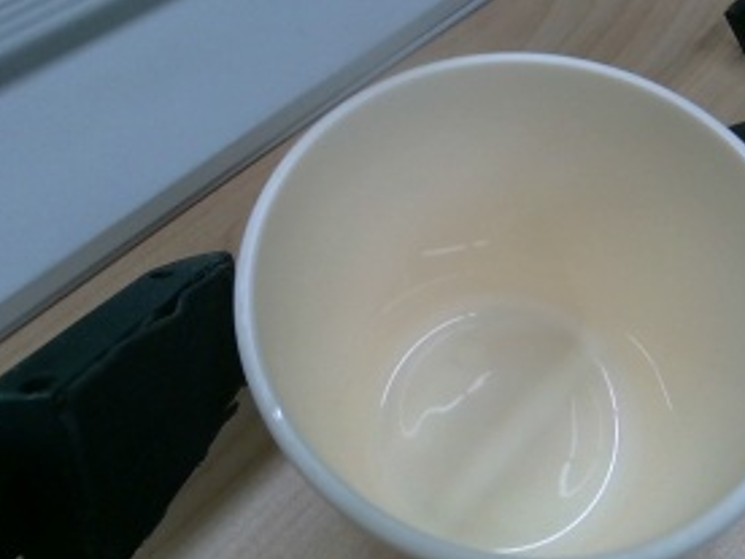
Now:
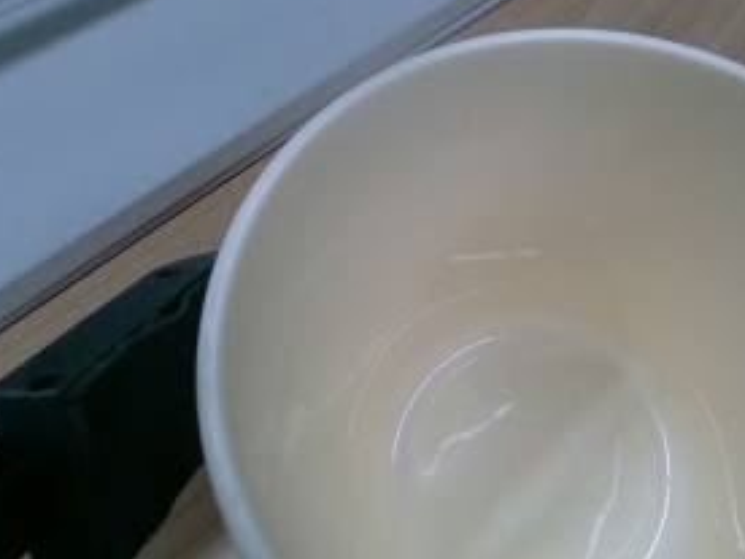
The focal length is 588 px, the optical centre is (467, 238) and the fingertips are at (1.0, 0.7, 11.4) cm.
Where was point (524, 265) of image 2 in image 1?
[487, 253]
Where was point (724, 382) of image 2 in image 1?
[659, 339]
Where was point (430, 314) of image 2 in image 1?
[408, 294]
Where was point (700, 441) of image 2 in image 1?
[641, 391]
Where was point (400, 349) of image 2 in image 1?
[384, 325]
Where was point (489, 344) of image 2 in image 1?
[461, 322]
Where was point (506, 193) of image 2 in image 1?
[468, 187]
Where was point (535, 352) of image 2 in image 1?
[500, 325]
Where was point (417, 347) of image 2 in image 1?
[397, 323]
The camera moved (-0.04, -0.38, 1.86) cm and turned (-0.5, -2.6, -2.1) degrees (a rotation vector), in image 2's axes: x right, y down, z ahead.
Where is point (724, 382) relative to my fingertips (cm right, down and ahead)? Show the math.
In image 1: (659, 339)
Lens distortion: small
With the camera's turn undone = (659, 339) rotated by (0.5, 2.6, 2.1) degrees = (685, 343)
Shift in x = 685 - 724 = -39 px
Pixels from centre = 685 - 467 = 218 px
Depth = (focal length * move right - pixels from centre * move ahead) / shift = (588 * (-0.04) - 218 * 1.86) / (-39) = (-23.52 - 405.48) / (-39) = -429 / (-39) = 11.0 cm
Right of the camera = (x - centre x) * depth / focal length = (724 - 467) * 11.0 / 588 = 4.8 cm
Down from the camera = (y - centre y) * depth / focal length = (382 - 238) * 11.0 / 588 = 2.7 cm
Offset = (right, down, depth) - fingertips = (4.8, 2.7, 11.0) - (1.0, 0.7, 11.4) = (3.8, 2.0, -0.4) cm
Between the fingers? maybe
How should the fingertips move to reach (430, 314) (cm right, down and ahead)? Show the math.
In image 1: (408, 294)
Lens distortion: small
With the camera's turn undone = (408, 294) rotated by (0.5, 2.6, 2.1) degrees = (433, 287)
Shift in y = 287 - 314 = -27 px
Pixels from centre = 287 - 238 = 49 px
Depth = (focal length * move down - pixels from centre * move ahead) / shift = (588 * (-0.38) - 49 * 1.86) / (-27) = (-223.44 - 91.14) / (-27) = -314.58 / (-27) = 11.7 cm
Right of the camera = (x - centre x) * depth / focal length = (430 - 467) * 11.7 / 588 = -0.7 cm
Down from the camera = (y - centre y) * depth / focal length = (314 - 238) * 11.7 / 588 = 1.5 cm
Offset = (right, down, depth) - fingertips = (-0.7, 1.5, 11.7) - (1.0, 0.7, 11.4) = (-1.7, 0.8, 0.3) cm
Between the fingers? yes
